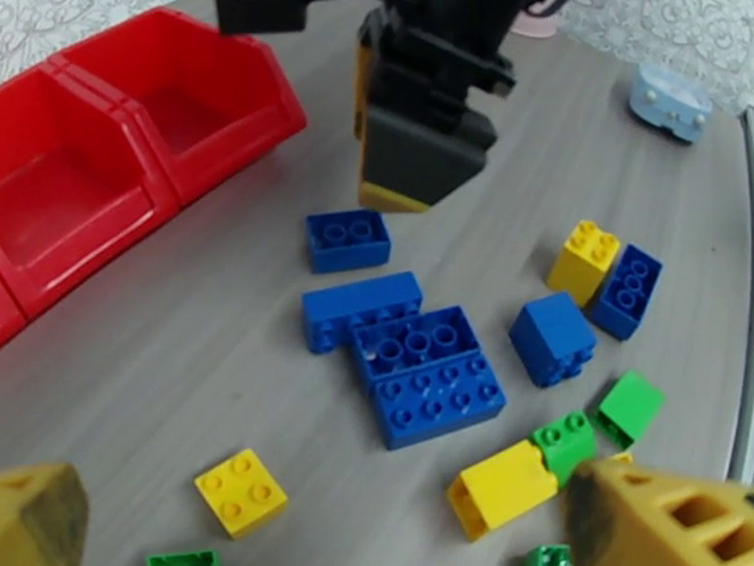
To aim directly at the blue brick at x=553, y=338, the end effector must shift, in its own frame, down.
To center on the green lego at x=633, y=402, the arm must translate right.
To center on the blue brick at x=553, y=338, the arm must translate right.
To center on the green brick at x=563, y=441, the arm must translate right.
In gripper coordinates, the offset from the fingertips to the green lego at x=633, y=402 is 17.9 cm to the right, 11.6 cm down and 12.8 cm forward.
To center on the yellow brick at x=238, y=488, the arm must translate left.
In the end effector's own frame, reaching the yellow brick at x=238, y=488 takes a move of 3.5 cm to the left, 12.4 cm down and 9.6 cm forward.
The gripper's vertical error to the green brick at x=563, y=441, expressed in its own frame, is 11.0 cm down.
